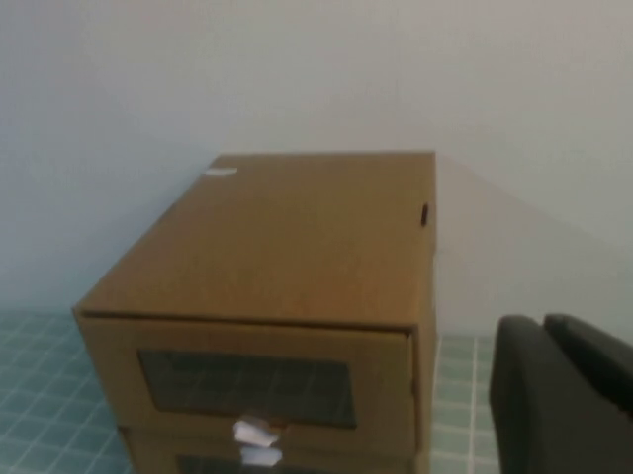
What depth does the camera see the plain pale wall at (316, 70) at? ~0.702 m
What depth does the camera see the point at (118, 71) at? ~0.760 m
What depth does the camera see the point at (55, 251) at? ~0.934 m
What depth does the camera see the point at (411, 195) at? ~0.608 m
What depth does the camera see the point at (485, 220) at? ~0.753 m
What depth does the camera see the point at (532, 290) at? ~0.791 m
